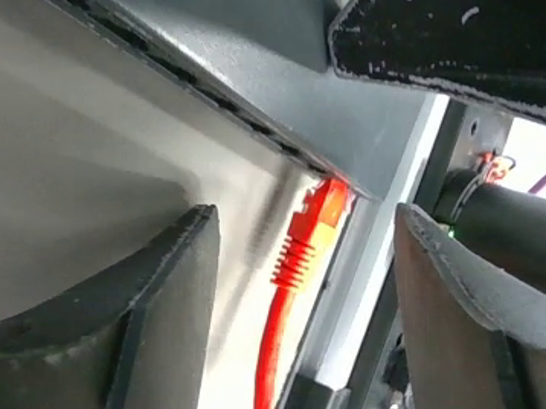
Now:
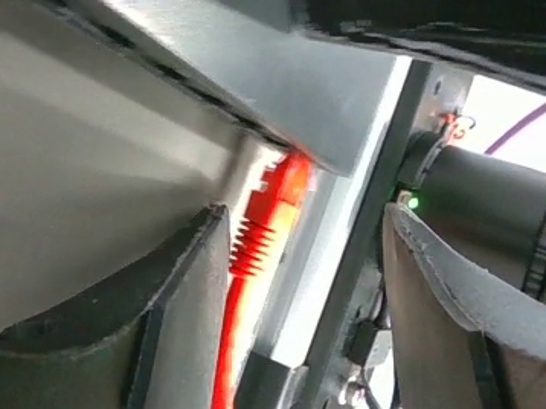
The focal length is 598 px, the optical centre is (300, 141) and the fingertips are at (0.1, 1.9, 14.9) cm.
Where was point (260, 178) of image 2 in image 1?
[302, 202]
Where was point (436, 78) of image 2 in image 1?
[472, 119]
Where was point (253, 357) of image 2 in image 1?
[299, 380]
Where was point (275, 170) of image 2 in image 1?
[314, 194]
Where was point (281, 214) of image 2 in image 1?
[319, 232]
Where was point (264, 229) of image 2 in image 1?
[305, 246]
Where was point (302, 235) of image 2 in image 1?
[347, 263]
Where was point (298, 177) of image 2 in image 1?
[336, 201]
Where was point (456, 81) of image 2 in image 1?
[494, 123]
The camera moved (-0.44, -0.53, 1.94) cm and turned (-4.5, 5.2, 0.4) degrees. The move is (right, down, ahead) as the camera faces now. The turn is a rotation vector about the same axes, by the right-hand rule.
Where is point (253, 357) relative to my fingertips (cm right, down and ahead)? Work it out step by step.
Match in image 1: (299, 380)
Lens distortion: small
With the camera's turn undone = (299, 380) rotated by (4.5, -5.2, -0.4) degrees = (247, 328)
Disparity in y = 328 - 357 = -29 px
Pixels from centre = 328 - 141 = 187 px
Depth = (focal length · move down - pixels from centre · move ahead) / disparity = (598 · (-0.53) - 187 · 1.94) / (-29) = (-316.94 - 362.78) / (-29) = -679.72 / (-29) = 23.4 cm
Right of the camera = (x - centre x) · depth / focal length = (253 - 300) · 23.4 / 598 = -1.8 cm
Down from the camera = (y - centre y) · depth / focal length = (357 - 141) · 23.4 / 598 = 8.5 cm
From the fingertips = (right, down, depth) - fingertips = (-1.8, 8.5, 23.4) - (0.1, 1.9, 14.9) = (-1.9, 6.6, 8.5) cm
Between the fingers? no
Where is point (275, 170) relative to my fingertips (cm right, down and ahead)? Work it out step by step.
Match in image 1: (314, 194)
Lens distortion: small
With the camera's turn undone = (314, 194) rotated by (4.5, -5.2, -0.4) degrees = (260, 147)
Disparity in y = 147 - 170 = -23 px
Pixels from centre = 147 - 141 = 6 px
Depth = (focal length · move down - pixels from centre · move ahead) / disparity = (598 · (-0.53) - 6 · 1.94) / (-23) = (-316.94 - 11.64) / (-23) = -328.58 / (-23) = 14.3 cm
Right of the camera = (x - centre x) · depth / focal length = (275 - 300) · 14.3 / 598 = -0.6 cm
Down from the camera = (y - centre y) · depth / focal length = (170 - 141) · 14.3 / 598 = 0.7 cm
From the fingertips = (right, down, depth) - fingertips = (-0.6, 0.7, 14.3) - (0.1, 1.9, 14.9) = (-0.7, -1.2, -0.6) cm
Between the fingers? maybe
